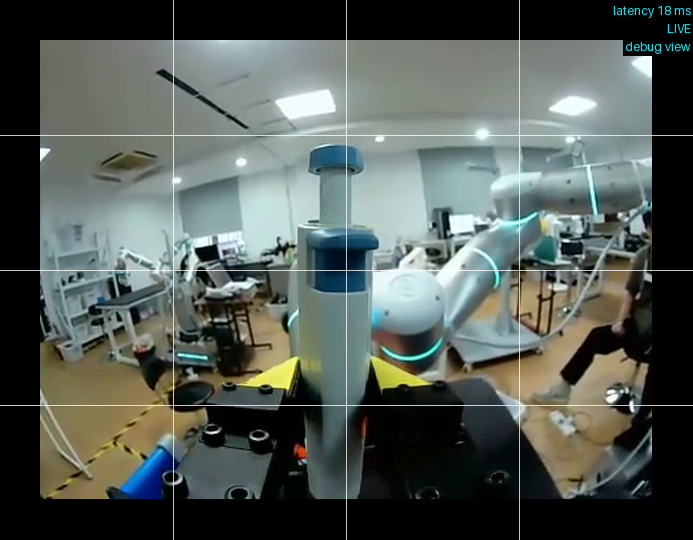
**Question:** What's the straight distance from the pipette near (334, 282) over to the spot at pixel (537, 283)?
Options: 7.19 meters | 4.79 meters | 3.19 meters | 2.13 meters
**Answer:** 4.79 meters

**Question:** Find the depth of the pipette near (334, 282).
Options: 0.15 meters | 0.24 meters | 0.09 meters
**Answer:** 0.09 meters

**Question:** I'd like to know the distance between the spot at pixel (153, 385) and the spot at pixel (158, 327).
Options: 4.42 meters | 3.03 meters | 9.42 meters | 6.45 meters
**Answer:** 3.03 meters

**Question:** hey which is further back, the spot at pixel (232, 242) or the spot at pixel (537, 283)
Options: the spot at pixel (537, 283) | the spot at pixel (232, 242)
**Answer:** the spot at pixel (232, 242)

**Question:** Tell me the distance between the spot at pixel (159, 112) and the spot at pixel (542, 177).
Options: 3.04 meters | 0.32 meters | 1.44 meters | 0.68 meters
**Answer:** 3.04 meters

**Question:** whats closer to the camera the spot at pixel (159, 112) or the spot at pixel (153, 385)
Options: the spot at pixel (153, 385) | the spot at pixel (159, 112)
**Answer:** the spot at pixel (153, 385)

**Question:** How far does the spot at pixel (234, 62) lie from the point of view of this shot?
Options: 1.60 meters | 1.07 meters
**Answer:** 1.60 meters

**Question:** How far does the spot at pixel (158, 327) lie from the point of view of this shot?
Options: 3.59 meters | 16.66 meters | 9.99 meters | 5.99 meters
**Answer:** 3.59 meters

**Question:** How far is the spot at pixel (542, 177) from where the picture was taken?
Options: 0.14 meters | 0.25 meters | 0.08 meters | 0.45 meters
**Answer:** 0.45 meters

